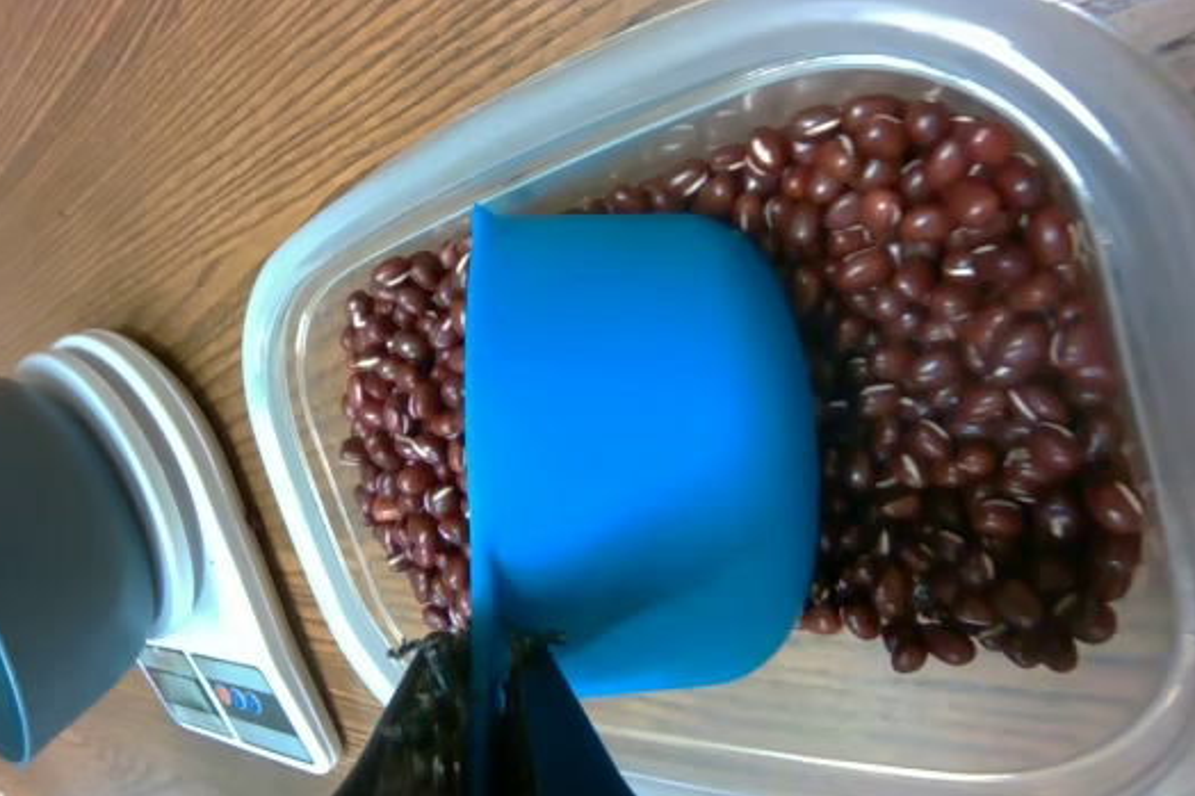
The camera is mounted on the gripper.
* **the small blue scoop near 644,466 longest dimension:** 7.1 cm
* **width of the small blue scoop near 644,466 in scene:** 5.0 cm
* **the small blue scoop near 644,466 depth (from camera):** 9.8 cm
